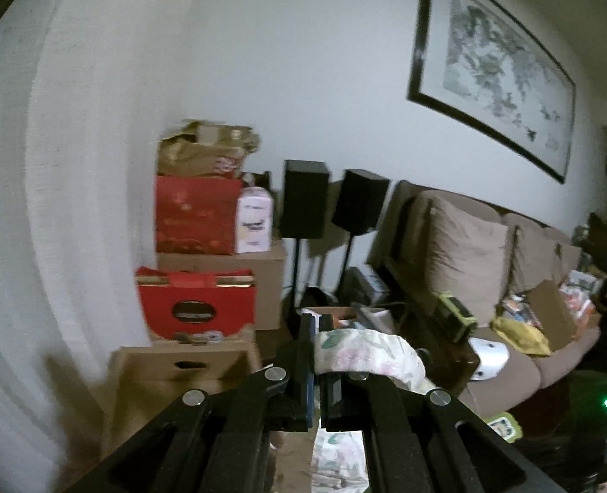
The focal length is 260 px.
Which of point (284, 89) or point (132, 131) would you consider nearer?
point (132, 131)

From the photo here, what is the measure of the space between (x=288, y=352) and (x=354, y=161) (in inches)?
41.19

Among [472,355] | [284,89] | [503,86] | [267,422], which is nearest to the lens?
[267,422]

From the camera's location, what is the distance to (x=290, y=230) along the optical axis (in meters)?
0.821

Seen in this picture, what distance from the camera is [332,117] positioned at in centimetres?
94.4

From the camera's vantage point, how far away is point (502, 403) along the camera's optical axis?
0.597 m

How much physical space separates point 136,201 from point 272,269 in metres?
0.402

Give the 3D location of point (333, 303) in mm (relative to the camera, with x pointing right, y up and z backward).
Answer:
(120, -227, -1033)

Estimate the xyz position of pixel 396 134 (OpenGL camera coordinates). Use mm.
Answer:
(397, 490, -1013)

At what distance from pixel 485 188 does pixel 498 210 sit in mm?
170

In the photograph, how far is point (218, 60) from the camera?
75.2 centimetres

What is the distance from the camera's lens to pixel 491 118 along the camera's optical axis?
1023 millimetres

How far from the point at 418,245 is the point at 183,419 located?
1.098 meters

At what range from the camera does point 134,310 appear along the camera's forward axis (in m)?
0.433

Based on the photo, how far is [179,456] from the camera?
0.140 feet

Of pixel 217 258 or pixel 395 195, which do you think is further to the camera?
pixel 395 195

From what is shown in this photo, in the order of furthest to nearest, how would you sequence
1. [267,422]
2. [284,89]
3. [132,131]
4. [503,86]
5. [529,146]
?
[529,146] → [503,86] → [284,89] → [132,131] → [267,422]

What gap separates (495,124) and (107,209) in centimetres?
165.4

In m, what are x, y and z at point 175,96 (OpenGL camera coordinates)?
(-0.422, 0.490, -0.683)

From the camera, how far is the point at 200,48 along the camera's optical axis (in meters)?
0.712

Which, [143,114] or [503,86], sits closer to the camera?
[143,114]

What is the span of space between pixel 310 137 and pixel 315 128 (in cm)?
4.2

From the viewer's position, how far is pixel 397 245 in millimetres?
1138
